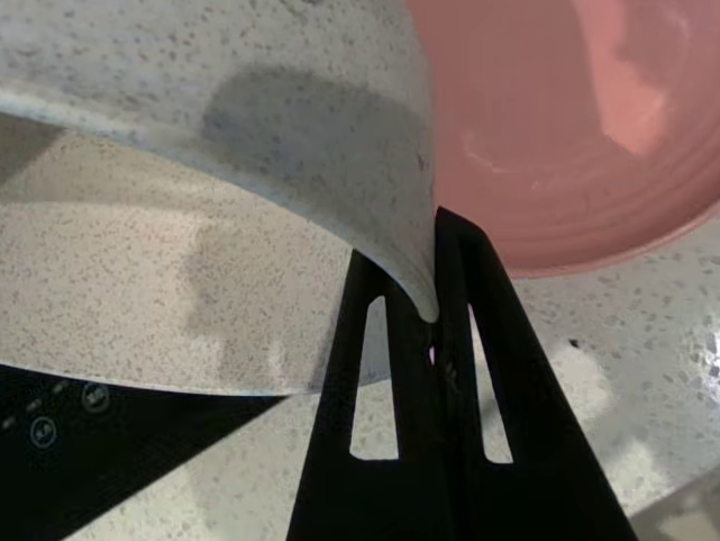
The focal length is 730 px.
Q: Which is nearer to us in this shot, the spot at pixel (80, 416) or the spot at pixel (671, 200)?
A: The spot at pixel (671, 200) sits closer.
Q: Please estimate how far the spot at pixel (667, 102) lies from the spot at pixel (528, 133). Roughly is fine.
A: I get 5 cm.
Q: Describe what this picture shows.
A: A black gripper holds the rim of a pale speckled container above a speckled countertop, with a pink dish and part of a black hob nearby.
Q: More than 10 cm between the camera and the pink plate located at (618, 51)?
A: Yes.
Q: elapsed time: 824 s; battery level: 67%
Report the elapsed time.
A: 824 s
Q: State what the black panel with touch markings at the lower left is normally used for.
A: Cooking or heating food
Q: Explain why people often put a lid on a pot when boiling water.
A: A lid traps heat and steam, so the water boils faster.
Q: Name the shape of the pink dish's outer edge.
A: Round
